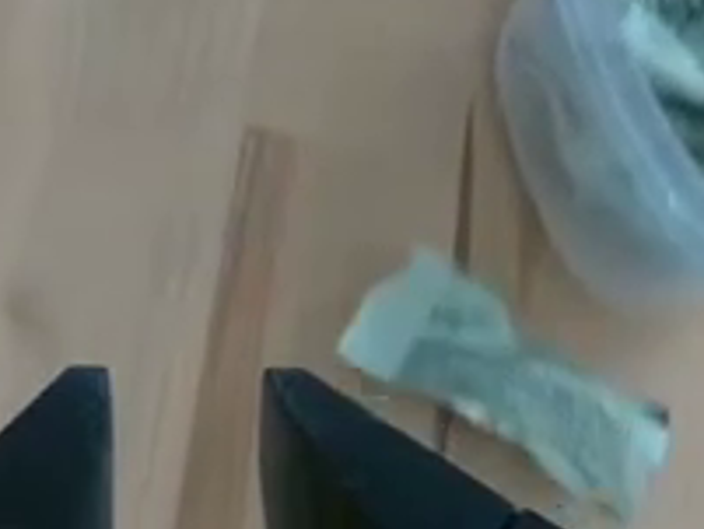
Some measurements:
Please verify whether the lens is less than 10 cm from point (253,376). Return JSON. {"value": false}
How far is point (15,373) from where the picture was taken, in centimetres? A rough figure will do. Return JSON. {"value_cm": 20}
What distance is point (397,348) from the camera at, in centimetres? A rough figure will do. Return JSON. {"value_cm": 21}
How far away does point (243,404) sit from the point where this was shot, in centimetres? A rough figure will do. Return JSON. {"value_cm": 21}
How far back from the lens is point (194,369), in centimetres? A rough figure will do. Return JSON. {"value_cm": 21}
